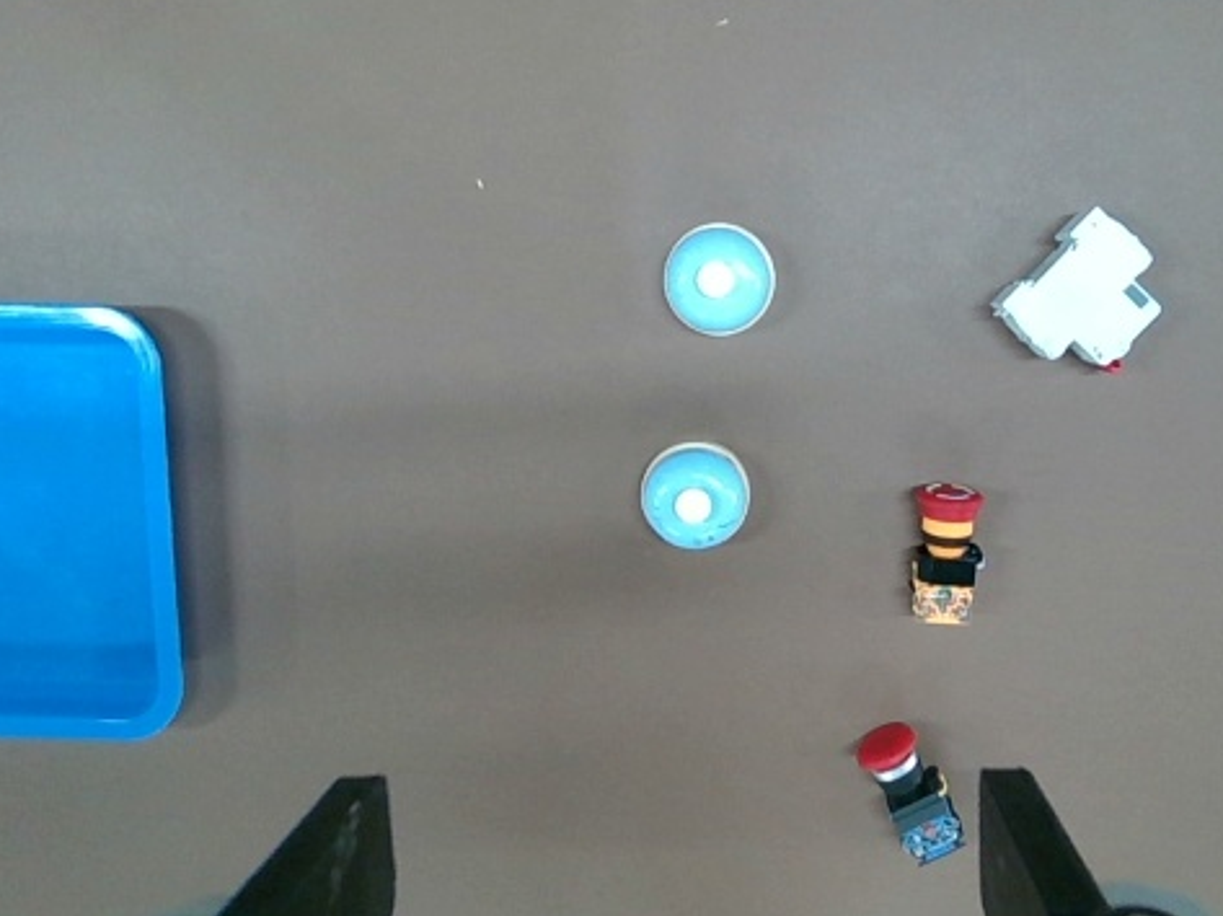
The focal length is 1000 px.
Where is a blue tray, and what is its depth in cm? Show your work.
Position in the image: (47, 552)
Edge pixels: (50, 306), (50, 736)
Span in the image = 736 − 306 = 430 px
Physical span ≈ 26.2 cm
Depth = focal length × physical span ÷ span in the image = 1000 × 26.2 ÷ 430 = 60.9 cm
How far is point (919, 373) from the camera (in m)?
0.587
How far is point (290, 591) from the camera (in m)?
0.621
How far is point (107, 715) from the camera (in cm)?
60.4
